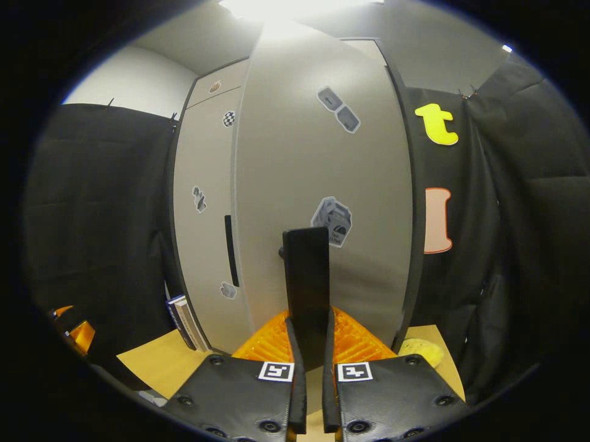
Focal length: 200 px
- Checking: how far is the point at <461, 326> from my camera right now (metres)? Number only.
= 0.25
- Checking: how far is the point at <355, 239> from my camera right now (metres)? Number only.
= 0.14
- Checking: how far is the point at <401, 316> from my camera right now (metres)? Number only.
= 0.14
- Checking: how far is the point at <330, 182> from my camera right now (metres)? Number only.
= 0.14
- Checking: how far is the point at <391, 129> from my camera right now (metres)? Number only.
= 0.13
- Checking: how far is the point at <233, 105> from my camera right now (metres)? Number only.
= 0.15
